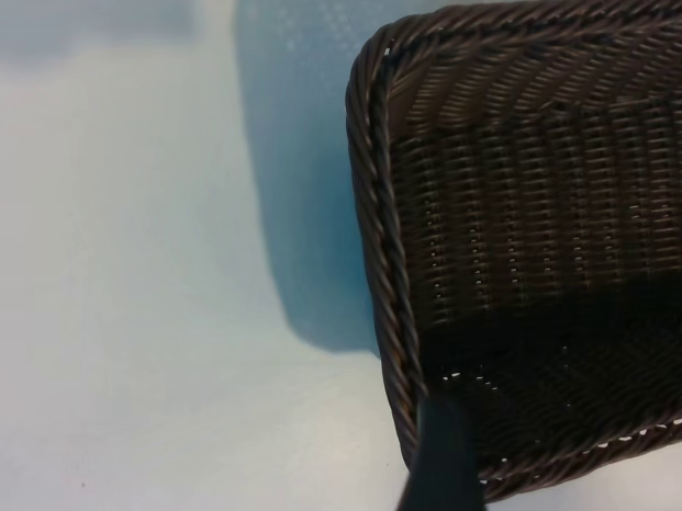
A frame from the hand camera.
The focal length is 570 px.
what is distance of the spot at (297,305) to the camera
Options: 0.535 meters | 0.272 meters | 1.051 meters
0.272 meters
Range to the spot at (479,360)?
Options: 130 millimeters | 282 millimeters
282 millimeters
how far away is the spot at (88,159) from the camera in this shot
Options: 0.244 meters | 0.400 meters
0.244 meters
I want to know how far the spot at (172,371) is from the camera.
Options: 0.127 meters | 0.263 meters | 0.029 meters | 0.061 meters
0.263 meters
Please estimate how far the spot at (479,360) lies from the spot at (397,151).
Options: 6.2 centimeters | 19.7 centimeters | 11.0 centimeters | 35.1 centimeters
11.0 centimeters
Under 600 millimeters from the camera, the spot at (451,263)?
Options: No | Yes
Yes
